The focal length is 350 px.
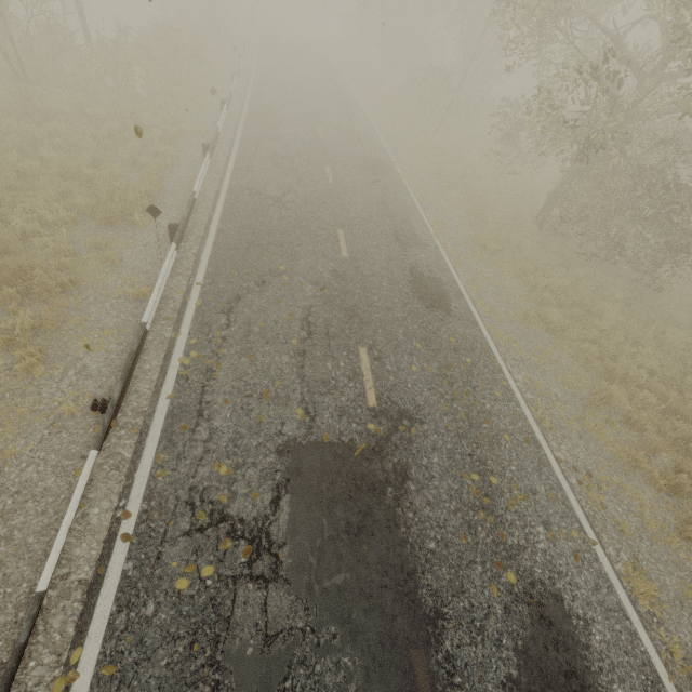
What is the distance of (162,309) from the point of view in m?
7.29

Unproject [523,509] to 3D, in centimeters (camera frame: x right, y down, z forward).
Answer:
(304, 280, 591)

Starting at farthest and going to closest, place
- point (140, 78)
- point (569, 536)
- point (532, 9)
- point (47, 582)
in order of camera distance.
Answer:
point (140, 78) > point (532, 9) > point (569, 536) > point (47, 582)

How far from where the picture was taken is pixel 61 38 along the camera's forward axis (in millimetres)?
14852

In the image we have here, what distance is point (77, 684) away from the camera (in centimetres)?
351

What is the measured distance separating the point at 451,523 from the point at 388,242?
833 cm

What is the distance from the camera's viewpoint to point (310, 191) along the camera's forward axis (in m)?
12.2

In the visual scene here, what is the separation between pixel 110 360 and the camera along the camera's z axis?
20.4ft

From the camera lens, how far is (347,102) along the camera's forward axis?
22.8 metres

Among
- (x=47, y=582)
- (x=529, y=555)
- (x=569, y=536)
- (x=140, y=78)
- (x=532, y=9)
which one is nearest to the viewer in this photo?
(x=47, y=582)

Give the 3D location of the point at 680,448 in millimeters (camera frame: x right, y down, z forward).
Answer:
(8229, 2512, 8508)

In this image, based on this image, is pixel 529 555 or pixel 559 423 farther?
pixel 559 423

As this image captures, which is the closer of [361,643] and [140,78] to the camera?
[361,643]

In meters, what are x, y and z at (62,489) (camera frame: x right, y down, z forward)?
(-3.88, 1.96, 4.73)

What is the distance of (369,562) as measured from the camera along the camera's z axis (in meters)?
4.76

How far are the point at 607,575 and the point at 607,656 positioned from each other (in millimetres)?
1167

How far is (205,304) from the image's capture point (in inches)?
294

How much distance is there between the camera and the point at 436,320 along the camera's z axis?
8930 millimetres

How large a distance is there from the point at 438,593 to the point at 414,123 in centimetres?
2505

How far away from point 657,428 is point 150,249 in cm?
1335

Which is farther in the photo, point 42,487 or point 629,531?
point 629,531

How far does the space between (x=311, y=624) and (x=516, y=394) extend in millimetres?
6121

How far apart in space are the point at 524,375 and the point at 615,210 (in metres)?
9.07
